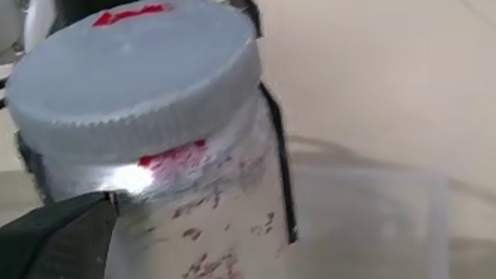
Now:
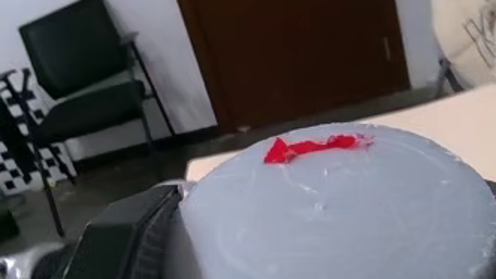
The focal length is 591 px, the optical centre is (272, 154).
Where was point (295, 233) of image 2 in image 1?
moved
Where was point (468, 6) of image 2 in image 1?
out of view
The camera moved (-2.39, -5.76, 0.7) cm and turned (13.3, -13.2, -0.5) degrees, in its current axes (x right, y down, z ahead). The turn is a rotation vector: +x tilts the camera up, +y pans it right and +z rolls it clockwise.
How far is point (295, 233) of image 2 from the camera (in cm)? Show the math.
Match in image 1: it moved, so can't triangulate
Depth by eye ≈ 8.4 cm
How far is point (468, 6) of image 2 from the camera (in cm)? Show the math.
Match in image 1: out of view, so can't triangulate
Depth by eye ≈ 145.6 cm
